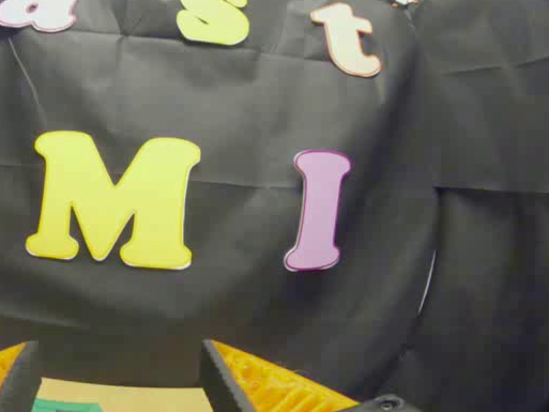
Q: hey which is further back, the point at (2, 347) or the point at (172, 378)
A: the point at (172, 378)
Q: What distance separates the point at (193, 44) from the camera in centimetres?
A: 75.6 centimeters
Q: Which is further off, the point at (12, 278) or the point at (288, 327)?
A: the point at (288, 327)
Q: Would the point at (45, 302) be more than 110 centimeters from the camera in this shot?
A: no
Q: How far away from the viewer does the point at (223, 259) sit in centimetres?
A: 74.0 centimeters
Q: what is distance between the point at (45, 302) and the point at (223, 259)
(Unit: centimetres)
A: 40.0 centimeters
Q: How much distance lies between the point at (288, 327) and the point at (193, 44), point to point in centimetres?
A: 81.9 centimeters
